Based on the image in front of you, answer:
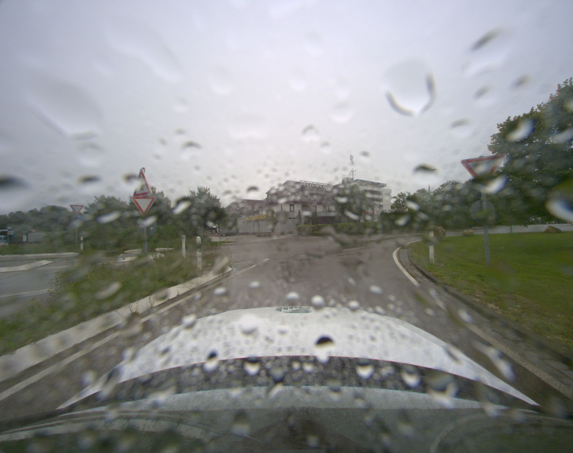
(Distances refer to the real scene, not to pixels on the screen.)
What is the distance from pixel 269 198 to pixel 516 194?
43726mm

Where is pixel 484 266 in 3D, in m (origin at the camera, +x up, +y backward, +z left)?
(-1.27, -6.70, -6.07)

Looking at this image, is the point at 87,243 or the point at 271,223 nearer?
the point at 87,243

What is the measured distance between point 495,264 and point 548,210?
429 cm

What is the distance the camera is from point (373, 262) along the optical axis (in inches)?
315

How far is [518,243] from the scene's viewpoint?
378 inches

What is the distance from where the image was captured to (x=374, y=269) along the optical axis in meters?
6.89

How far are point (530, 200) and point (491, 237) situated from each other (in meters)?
6.82

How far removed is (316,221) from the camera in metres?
38.9

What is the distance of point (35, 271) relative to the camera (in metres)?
8.54

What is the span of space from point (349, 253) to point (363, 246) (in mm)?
3005

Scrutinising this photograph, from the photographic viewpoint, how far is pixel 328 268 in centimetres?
729

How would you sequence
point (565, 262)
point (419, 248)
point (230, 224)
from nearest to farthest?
point (565, 262) < point (419, 248) < point (230, 224)

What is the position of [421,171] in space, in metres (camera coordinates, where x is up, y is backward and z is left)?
(1.48, -5.93, -3.63)

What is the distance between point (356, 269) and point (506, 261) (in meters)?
5.00

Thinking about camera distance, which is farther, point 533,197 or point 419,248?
point 419,248

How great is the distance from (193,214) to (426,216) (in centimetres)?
3074

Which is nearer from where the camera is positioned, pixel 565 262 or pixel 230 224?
pixel 565 262

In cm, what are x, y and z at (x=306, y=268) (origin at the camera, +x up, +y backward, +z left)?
(-149, -745, -56)

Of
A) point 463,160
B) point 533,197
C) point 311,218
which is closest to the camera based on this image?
point 463,160

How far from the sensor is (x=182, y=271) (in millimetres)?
5542

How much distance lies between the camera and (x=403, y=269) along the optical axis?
265 inches

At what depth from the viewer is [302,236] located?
95.5 feet
